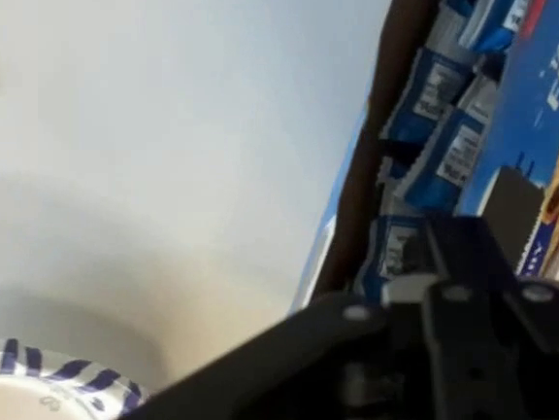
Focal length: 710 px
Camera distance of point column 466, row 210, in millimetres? Roughly 179 mm.
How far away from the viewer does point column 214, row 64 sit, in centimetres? Point column 214, row 64 sits about 26.9 cm away.
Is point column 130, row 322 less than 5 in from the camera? no
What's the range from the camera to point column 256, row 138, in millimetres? Maybe 284 mm.
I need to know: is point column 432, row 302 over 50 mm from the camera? yes
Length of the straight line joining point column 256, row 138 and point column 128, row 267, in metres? About 0.072 m.
